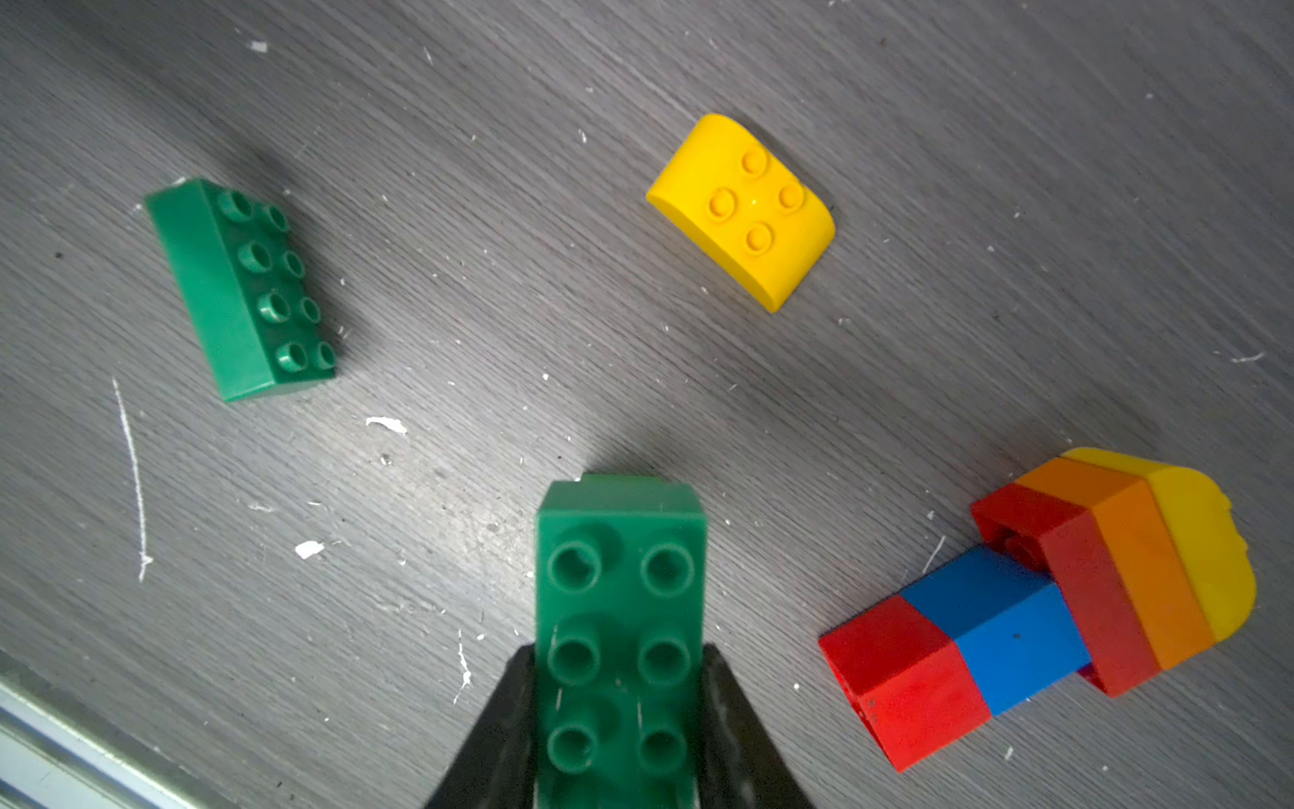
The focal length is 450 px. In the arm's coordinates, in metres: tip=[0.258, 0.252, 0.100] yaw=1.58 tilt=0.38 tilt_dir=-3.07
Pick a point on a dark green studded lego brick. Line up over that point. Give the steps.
Dark green studded lego brick: at (236, 265)
Spot straight below the gripper: (628, 666)
Error right in the picture ≈ -0.125 m
Error up in the picture ≈ 0.088 m
Picture right, in the arm's axes = (cos(yaw), sin(yaw)) = (cos(1.58), sin(1.58)) = (-0.009, 1.000)
Picture up, in the arm's axes = (-sin(yaw), cos(yaw)) = (-1.000, -0.009)
Move = error right × picture right + error up × picture up = -0.125 × (-0.009, 1.000) + 0.088 × (-1.000, -0.009) = (-0.087, -0.126) m
Goal = tip + move = (0.258, 0.252) + (-0.087, -0.126) = (0.171, 0.126) m
Length of the move = √((-0.087)² + (-0.126)²) = 0.153 m
Lined up before moving (within 0.02 m)? 0.153 ≥ 0.02, so no
